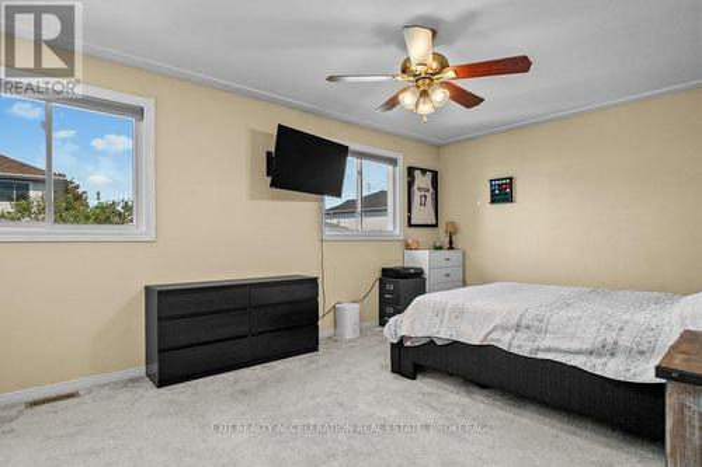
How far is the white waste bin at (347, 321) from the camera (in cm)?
430.5
